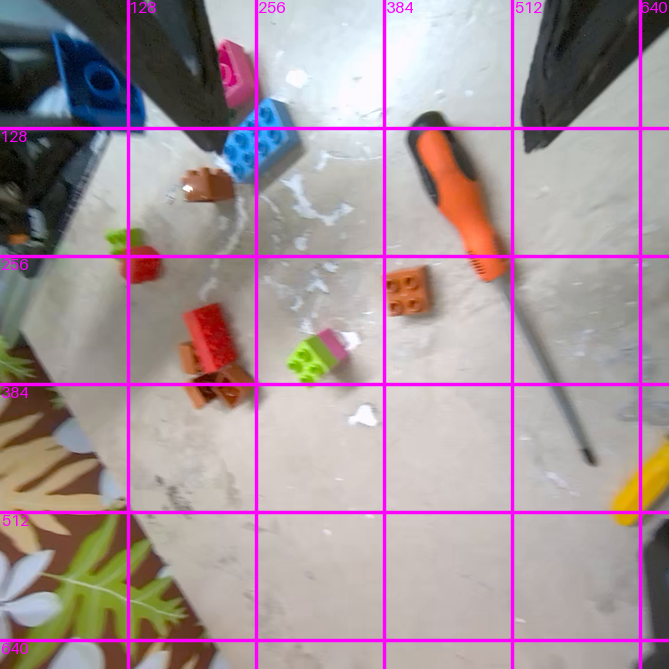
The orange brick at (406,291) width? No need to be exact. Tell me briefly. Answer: About 4 centimeters across.
